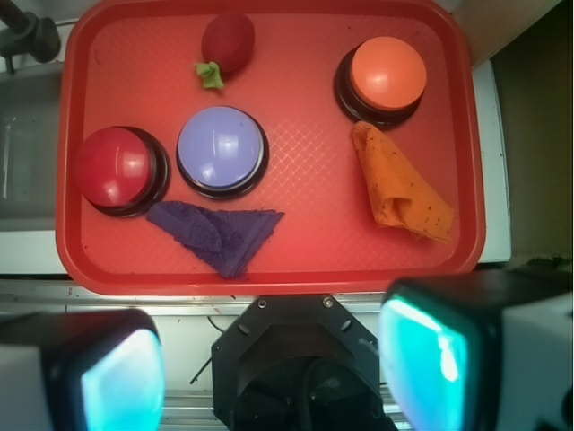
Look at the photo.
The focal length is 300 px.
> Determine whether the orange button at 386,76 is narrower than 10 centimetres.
yes
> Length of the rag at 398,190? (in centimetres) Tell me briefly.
Physically, the rag at 398,190 is about 11.2 centimetres in length.
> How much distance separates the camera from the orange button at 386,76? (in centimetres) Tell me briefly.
The orange button at 386,76 appears at a camera distance of 26.3 centimetres.
